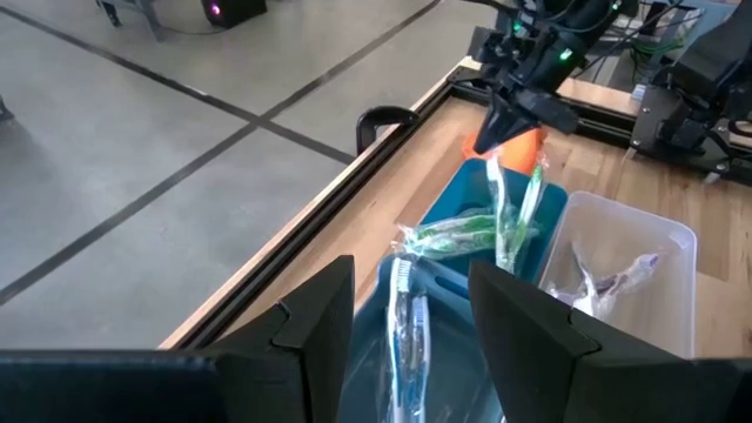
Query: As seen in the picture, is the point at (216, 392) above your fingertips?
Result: No.
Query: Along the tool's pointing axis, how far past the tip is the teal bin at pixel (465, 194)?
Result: 0.381 m.
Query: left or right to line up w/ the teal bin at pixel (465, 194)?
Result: Right.
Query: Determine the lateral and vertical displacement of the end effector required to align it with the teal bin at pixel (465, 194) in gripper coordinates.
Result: Right 0.103 m, down 0.090 m.
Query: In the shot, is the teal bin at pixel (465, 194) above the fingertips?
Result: Yes.
